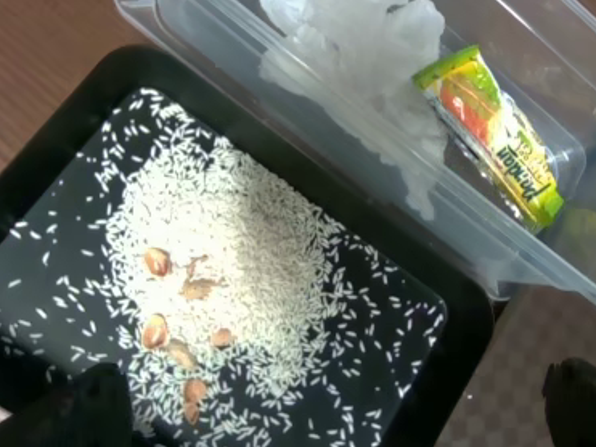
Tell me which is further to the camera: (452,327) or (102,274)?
(452,327)

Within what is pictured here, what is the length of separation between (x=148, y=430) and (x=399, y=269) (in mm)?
177

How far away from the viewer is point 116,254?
306 millimetres

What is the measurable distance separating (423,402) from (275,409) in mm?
94

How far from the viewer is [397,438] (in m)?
0.327

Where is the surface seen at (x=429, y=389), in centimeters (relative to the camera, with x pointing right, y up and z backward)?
(8.4, -10.6, -33.1)

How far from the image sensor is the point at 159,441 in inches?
11.88

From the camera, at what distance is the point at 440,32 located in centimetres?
34.3

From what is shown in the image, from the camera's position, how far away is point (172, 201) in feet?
1.034

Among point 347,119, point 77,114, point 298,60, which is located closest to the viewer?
point 298,60

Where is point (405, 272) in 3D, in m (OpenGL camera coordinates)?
(0.071, -0.032, -0.342)

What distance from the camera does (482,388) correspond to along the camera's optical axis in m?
0.346

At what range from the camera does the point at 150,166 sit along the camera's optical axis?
0.314 m

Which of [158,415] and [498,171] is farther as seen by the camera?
[498,171]

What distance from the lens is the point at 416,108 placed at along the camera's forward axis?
33.5cm

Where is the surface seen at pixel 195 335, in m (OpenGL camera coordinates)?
(-0.059, -0.065, -0.310)

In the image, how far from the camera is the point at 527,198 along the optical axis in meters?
0.352

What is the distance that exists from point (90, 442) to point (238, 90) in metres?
0.266

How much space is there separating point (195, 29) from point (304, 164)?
0.102m

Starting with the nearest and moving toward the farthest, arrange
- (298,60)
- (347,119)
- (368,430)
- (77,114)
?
(298,60)
(347,119)
(77,114)
(368,430)

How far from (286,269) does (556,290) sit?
0.199 m

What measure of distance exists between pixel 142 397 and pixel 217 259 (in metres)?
0.087

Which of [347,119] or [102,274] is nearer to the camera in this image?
[347,119]
